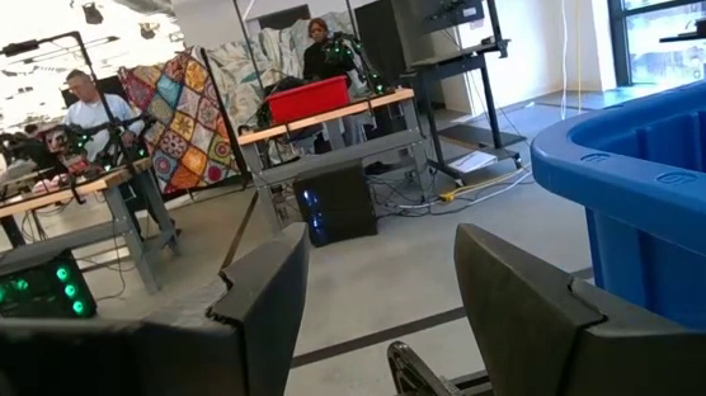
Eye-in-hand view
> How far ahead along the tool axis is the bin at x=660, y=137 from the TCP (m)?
The bin at x=660, y=137: 0.102 m.
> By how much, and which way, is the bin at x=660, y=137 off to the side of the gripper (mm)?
Approximately 148 mm to the right.
